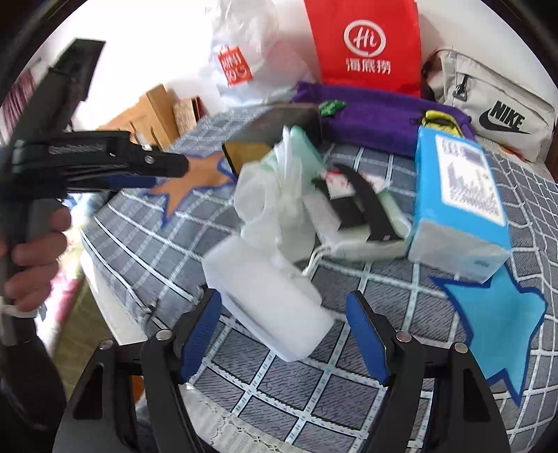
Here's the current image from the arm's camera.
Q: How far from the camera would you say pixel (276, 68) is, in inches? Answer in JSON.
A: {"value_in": 13.9}
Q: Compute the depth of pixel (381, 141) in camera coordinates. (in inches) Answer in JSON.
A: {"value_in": 9.7}
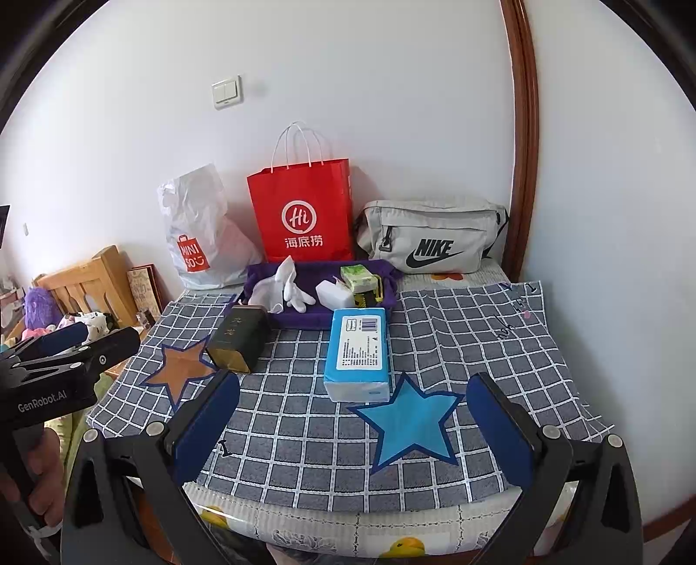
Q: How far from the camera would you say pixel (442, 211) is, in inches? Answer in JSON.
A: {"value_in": 23.2}
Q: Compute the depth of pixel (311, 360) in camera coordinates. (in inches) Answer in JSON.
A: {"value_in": 17.8}
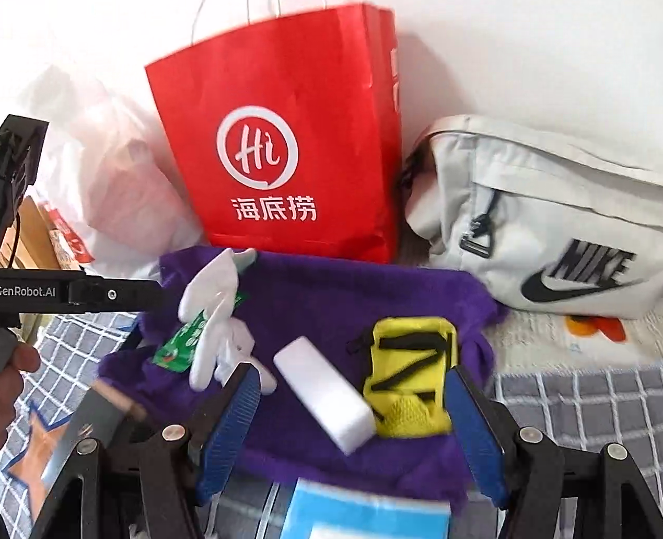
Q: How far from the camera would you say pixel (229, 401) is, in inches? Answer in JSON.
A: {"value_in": 3.4}
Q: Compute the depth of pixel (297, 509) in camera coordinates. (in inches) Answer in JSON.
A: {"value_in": 5.6}
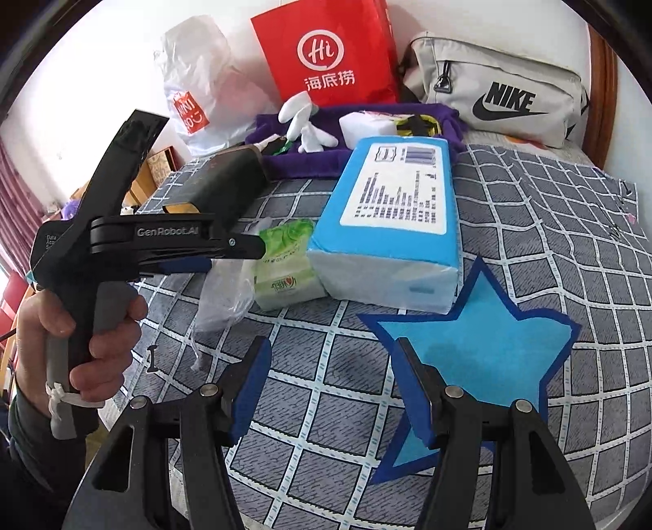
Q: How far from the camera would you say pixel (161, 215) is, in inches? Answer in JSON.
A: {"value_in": 4.4}
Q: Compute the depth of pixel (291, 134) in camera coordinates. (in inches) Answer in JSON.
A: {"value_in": 11.6}
